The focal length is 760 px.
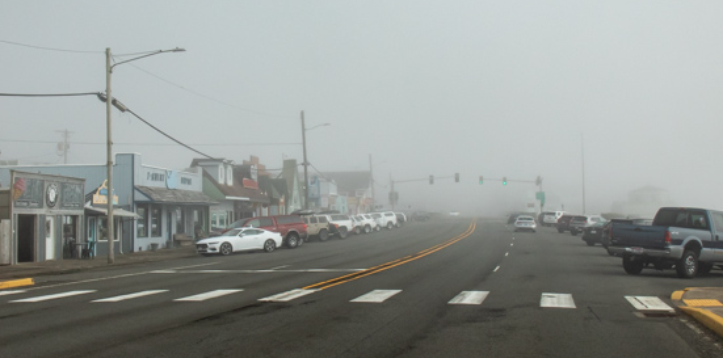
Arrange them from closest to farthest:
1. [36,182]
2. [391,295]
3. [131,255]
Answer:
[391,295]
[36,182]
[131,255]

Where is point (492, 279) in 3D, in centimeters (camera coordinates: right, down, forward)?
(350, 274, 2130)

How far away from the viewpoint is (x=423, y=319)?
13109mm

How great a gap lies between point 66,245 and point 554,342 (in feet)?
96.3

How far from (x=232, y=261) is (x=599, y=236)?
21255 mm

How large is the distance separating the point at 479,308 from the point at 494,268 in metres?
11.4

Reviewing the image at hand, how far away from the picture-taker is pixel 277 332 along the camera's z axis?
11.3 meters

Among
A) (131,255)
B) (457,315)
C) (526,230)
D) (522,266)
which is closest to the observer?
(457,315)

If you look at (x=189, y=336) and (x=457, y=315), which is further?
(x=457, y=315)

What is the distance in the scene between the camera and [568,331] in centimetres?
1196

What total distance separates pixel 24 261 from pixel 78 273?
735cm

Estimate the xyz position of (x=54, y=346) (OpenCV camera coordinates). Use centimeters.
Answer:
(-419, 230, 1000)

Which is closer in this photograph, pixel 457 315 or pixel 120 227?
pixel 457 315

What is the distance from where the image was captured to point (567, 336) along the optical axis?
37.5 ft

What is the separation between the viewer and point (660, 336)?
11.7 metres

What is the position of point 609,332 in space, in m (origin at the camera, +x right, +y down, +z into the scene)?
(3.65, 2.29, 11.91)

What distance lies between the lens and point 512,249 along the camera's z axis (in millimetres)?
38050

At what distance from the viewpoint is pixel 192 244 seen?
47.3 meters

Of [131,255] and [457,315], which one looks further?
[131,255]

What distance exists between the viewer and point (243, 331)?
11454 mm

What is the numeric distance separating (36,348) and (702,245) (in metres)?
19.9

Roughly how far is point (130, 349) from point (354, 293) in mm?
8111

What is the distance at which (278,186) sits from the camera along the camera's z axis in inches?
2933
